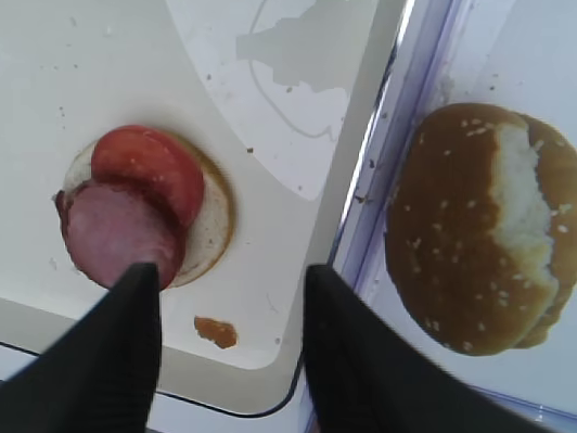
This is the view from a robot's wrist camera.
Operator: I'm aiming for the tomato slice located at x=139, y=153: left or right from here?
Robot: I'm going with left.
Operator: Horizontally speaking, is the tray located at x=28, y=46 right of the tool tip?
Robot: No.
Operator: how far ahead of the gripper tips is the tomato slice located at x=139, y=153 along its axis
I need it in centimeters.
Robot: About 12.4 cm.
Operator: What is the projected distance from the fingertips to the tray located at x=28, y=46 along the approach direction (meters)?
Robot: Estimated 0.162 m.
